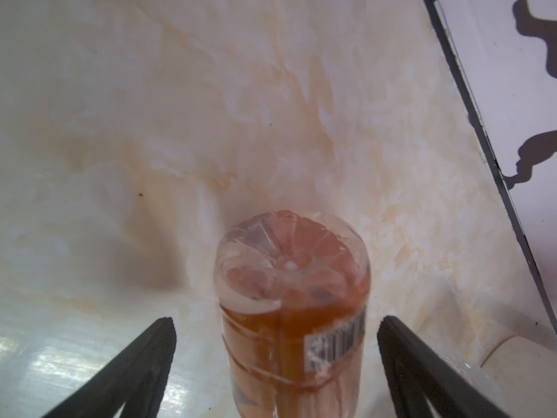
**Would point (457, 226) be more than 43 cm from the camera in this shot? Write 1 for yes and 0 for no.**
0

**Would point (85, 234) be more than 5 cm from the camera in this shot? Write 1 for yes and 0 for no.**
1

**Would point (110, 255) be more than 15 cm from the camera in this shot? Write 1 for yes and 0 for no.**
0

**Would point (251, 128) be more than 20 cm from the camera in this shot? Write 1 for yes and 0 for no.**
0

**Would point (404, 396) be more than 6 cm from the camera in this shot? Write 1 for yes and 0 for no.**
1

